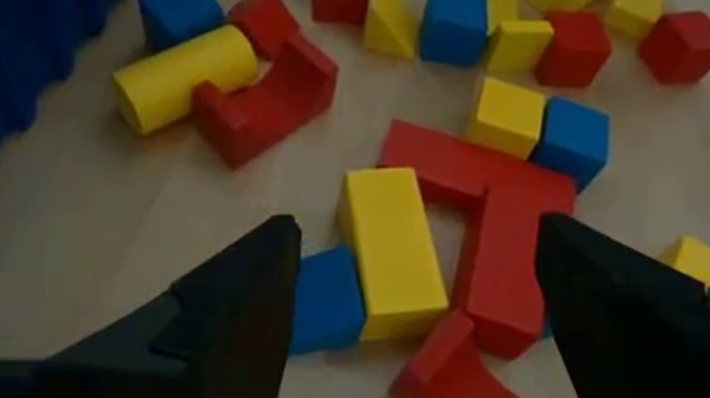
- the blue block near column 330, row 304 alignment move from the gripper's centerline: 0.024 meters to the left and 0.074 meters down
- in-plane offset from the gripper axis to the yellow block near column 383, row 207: 0.005 meters to the left and 0.048 meters down
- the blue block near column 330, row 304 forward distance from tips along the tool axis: 0.084 meters
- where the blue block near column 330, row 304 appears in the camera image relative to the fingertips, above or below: below
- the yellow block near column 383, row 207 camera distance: 0.232 meters
